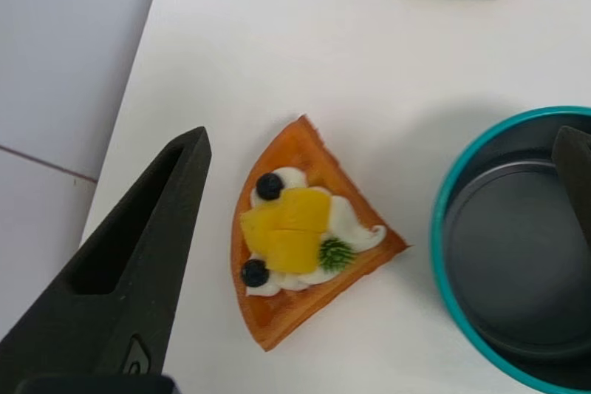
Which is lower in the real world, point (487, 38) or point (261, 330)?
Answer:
Point (487, 38)
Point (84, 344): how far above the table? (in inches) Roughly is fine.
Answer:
Roughly 7 inches
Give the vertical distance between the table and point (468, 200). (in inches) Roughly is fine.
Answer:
Roughly 0 inches
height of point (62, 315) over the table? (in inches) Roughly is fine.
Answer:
Roughly 7 inches
